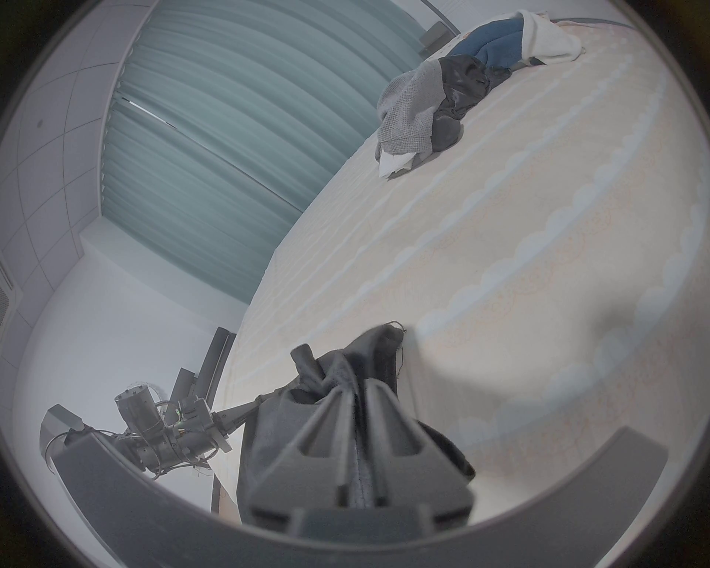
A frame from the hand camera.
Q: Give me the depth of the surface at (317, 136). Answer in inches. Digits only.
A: 45.5
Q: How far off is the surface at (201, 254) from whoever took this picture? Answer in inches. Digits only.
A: 71.5
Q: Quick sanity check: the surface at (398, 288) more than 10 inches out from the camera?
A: No.
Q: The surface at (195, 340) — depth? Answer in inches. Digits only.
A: 71.8
